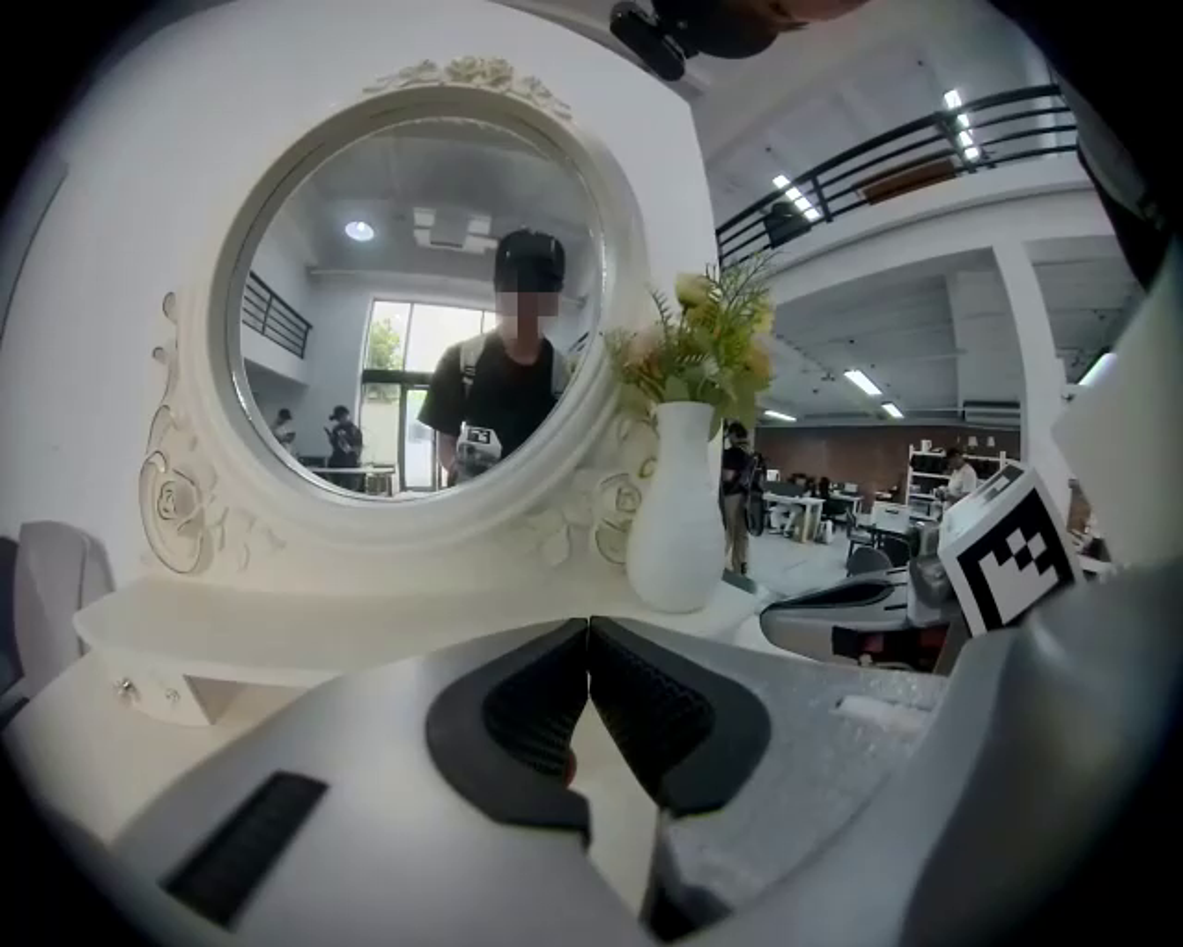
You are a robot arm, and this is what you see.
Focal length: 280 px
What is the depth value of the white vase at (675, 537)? Roughly 0.24 metres.
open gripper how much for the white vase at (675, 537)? Roughly 0.07 metres.
